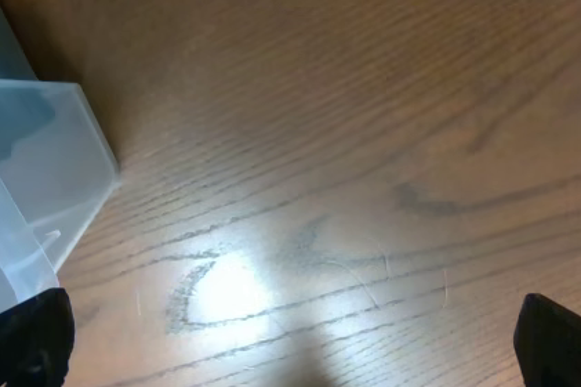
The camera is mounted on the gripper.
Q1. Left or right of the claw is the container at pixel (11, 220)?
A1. Left

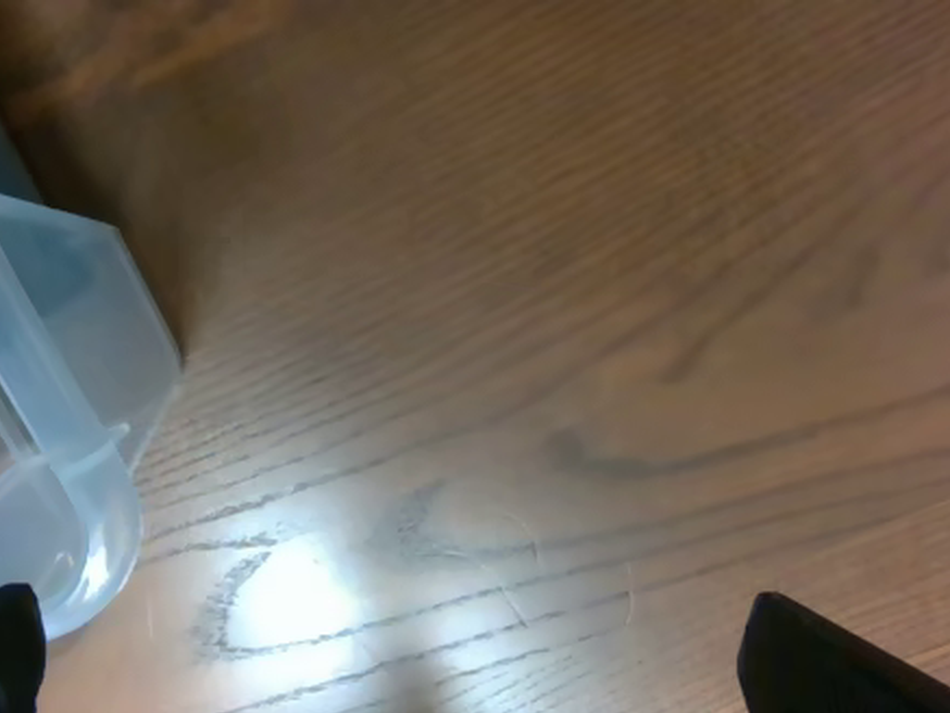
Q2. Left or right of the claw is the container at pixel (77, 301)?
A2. Left

